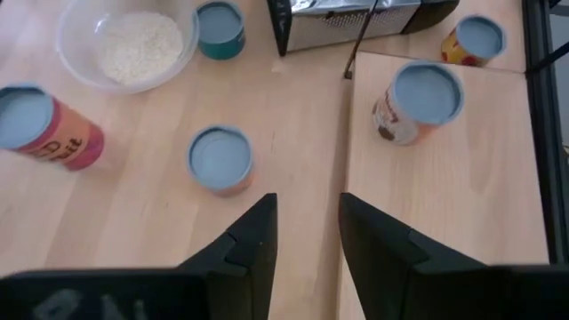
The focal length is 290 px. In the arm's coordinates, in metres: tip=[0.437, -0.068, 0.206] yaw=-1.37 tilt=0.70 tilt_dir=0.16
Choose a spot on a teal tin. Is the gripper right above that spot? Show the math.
Teal tin: pixel (220, 16)
Going straight down, the gripper lands at: (287, 241)
Error right in the image ≈ -0.084 m
Error up in the image ≈ 0.265 m
Image right, in the arm's axes = (cos(yaw), sin(yaw)) = (cos(-1.37), sin(-1.37)) = (0.199, -0.980)
Image up, in the arm's axes = (-sin(yaw), cos(yaw)) = (0.980, 0.199)
Move = error right × image right + error up × image up = -0.084 × (0.199, -0.980) + 0.265 × (0.980, 0.199) = (0.243, 0.135) m
Goal = tip + move = (0.437, -0.068) + (0.243, 0.135) = (0.680, 0.067) m
Distance to move = √(0.243² + 0.135²) = 0.278 m
Lined up (within 0.02 m)? 0.278 ≥ 0.02, so no
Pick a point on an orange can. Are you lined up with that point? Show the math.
Orange can: pixel (475, 43)
Going straight down, the gripper lands at: (287, 241)
Error right in the image ≈ 0.237 m
Error up in the image ≈ 0.236 m
Image right, in the arm's axes = (cos(yaw), sin(yaw)) = (cos(-1.37), sin(-1.37)) = (0.199, -0.980)
Image up, in the arm's axes = (-sin(yaw), cos(yaw)) = (0.980, 0.199)
Move = error right × image right + error up × image up = 0.237 × (0.199, -0.980) + 0.236 × (0.980, 0.199) = (0.278, -0.185) m
Goal = tip + move = (0.437, -0.068) + (0.278, -0.185) = (0.715, -0.253) m
Distance to move = √(0.278² + (-0.185)²) = 0.334 m
Lined up (within 0.02 m)? 0.334 ≥ 0.02, so no
